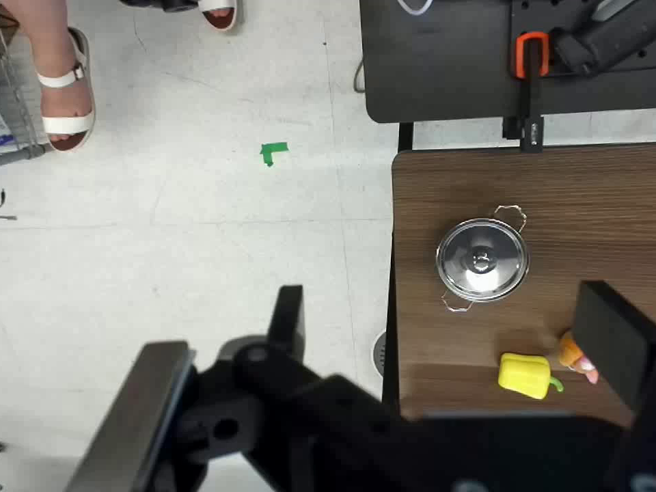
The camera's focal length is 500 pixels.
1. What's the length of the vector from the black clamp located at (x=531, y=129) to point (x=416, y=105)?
Roughly 12.3 cm
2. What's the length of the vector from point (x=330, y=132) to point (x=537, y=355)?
Roughly 90.6 cm
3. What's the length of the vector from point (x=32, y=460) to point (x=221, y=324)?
Roughly 122.0 cm
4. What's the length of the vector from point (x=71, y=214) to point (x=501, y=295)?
Roughly 150.6 cm
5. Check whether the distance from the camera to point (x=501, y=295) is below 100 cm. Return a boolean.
True
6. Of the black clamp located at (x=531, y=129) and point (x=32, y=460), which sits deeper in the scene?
Point (x=32, y=460)
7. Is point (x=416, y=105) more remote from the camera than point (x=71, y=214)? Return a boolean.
False
